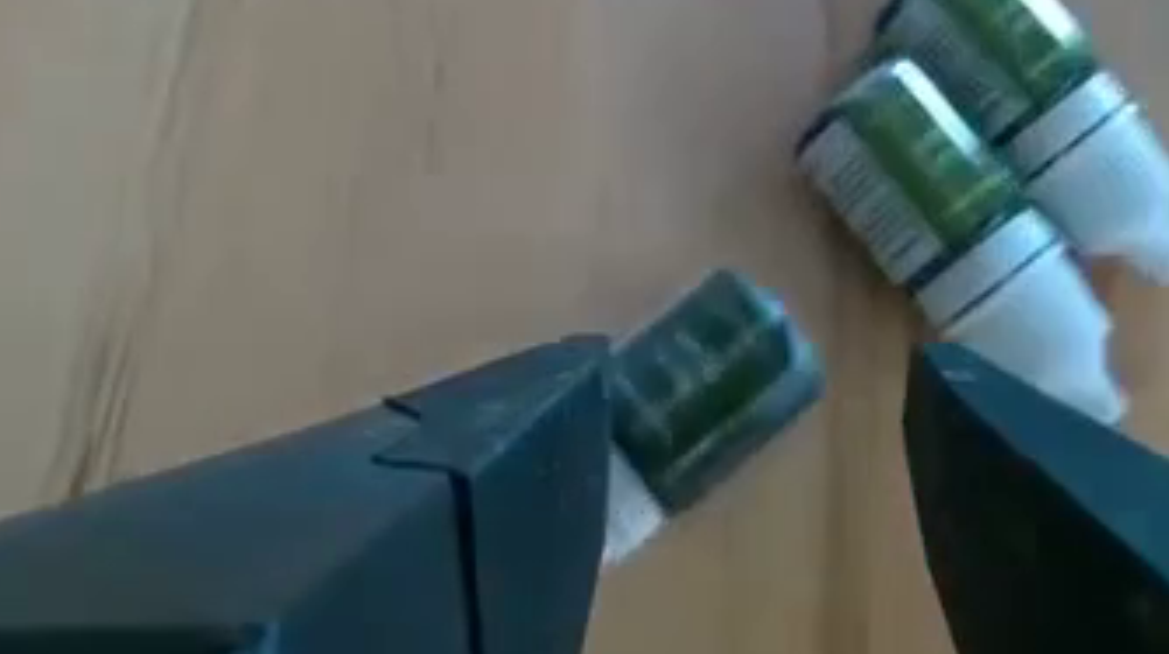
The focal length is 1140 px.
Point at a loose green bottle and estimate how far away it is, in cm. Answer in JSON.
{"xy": [712, 389], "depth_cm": 12.0}
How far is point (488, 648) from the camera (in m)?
0.063
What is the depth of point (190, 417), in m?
0.129
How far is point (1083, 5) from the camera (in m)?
0.158
